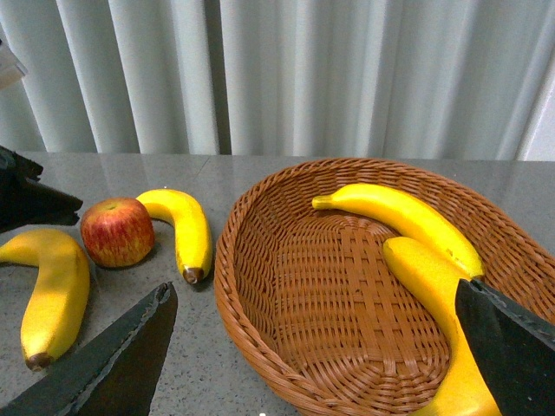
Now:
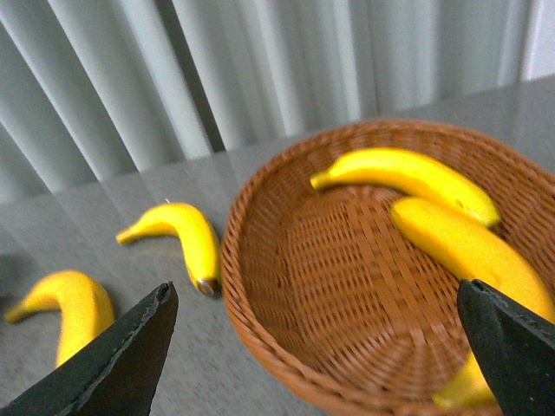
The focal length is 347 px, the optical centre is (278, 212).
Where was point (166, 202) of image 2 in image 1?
[165, 188]
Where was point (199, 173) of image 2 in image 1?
[201, 169]
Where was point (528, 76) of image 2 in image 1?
[524, 158]
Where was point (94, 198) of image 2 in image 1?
[91, 167]
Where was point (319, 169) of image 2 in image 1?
[322, 191]
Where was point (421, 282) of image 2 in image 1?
[400, 317]
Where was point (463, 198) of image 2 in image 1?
[453, 248]
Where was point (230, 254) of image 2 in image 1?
[226, 248]
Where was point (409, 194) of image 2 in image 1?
[403, 234]
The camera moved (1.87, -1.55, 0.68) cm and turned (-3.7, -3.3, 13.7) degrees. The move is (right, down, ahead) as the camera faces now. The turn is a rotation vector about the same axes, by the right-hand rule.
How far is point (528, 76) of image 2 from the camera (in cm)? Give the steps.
In image 1: (524, 158)
Lens distortion: small
Corrected for the turn = (524, 158) rotated by (3.7, 3.3, -13.7) degrees = (536, 69)
Disparity in x = 536 − 528 = 8 px, too small to triangulate
Depth ≈ 56.2 cm
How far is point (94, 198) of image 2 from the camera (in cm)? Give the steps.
In image 1: (91, 167)
Lens distortion: small
Corrected for the turn = (91, 167) rotated by (3.7, 3.3, -13.7) degrees = (107, 188)
Disparity in x = 107 − 94 = 13 px
Pixels from centre = 107 − 278 = -171 px
Depth = (focal length × move right − pixels from centre × move ahead) ÷ disparity = (347 × 1.87 − (-171) × 0.68) ÷ 13 = (648.89 − (-116.28)) ÷ 13 = 765.17 ÷ 13 = 58.9 cm
